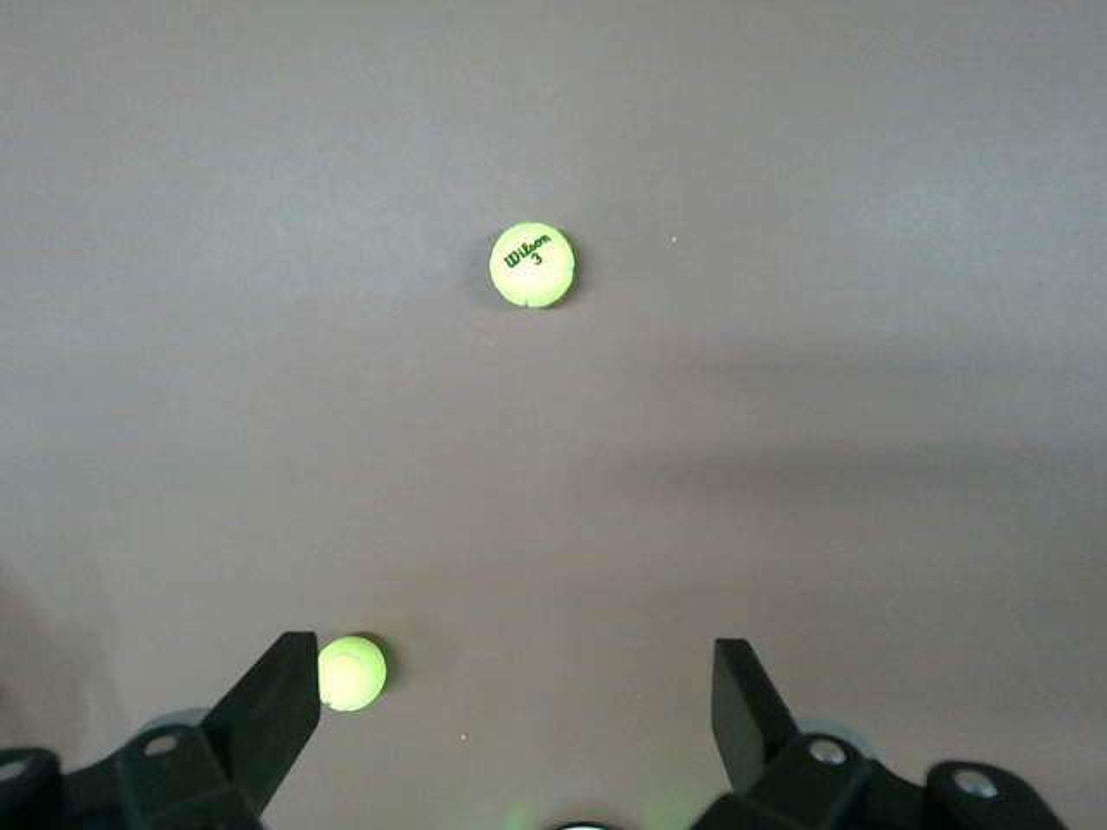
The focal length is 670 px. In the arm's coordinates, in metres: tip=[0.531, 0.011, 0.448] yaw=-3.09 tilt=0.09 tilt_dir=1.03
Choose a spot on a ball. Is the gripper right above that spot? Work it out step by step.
Ball: pixel (531, 267)
Going straight down, the gripper lands at: (572, 410)
Gap right in the picture: about -0.029 m
Gap up in the picture: about 0.125 m
Picture right, in the arm's axes = (cos(yaw), sin(yaw)) = (cos(-3.09), sin(-3.09)) = (-0.999, -0.052)
Picture up, in the arm's axes = (-sin(yaw), cos(yaw)) = (0.052, -0.999)
Move = gap right * picture right + gap up * picture up = -0.029 * (-0.999, -0.052) + 0.125 * (0.052, -0.999) = (0.035, -0.123) m
New position = tip + move = (0.531, 0.011) + (0.035, -0.123) = (0.566, -0.112) m
Distance to move = sqrt(0.035^2 + (-0.123)^2) = 0.128 m
Lined up (within 0.02 m)? 0.128 >= 0.02, so no
